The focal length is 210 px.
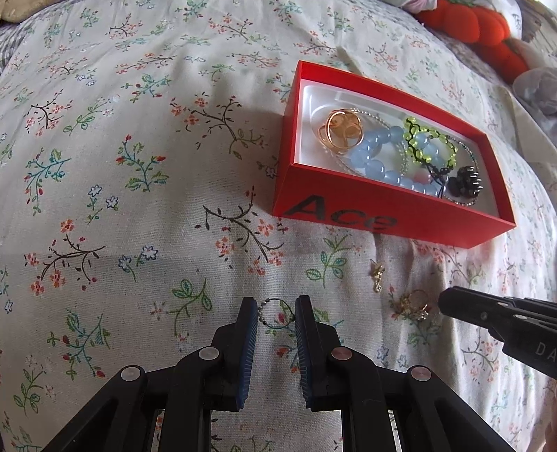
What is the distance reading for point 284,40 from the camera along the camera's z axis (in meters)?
0.267

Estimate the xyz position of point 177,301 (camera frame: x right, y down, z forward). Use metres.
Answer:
(-0.055, 0.036, 0.127)

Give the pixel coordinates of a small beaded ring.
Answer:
(274, 313)

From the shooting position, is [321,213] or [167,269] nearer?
[167,269]

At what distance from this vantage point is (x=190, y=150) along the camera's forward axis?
0.160 metres

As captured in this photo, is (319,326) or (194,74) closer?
(319,326)

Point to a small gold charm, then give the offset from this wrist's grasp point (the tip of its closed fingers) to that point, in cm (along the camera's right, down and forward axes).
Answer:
[377,274], offset (6.7, -0.7, 3.4)

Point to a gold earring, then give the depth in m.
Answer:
(412, 309), 0.159 m

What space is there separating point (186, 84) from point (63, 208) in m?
0.141

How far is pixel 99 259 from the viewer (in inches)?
4.73

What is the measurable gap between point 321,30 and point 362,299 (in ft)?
1.161

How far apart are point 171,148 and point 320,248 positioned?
0.398ft

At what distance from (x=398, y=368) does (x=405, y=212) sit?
0.102 meters

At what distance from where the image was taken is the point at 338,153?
14.3cm

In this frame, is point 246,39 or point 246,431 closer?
point 246,431

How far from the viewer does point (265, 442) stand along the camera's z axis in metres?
0.106

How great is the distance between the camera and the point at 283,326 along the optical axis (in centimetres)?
13.8

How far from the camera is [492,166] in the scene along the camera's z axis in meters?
0.157

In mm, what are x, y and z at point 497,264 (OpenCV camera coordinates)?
(217, 30, 184)

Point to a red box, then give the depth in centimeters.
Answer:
[348, 216], 15.4 centimeters

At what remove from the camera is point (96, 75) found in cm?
16.9

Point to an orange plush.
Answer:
(487, 31)
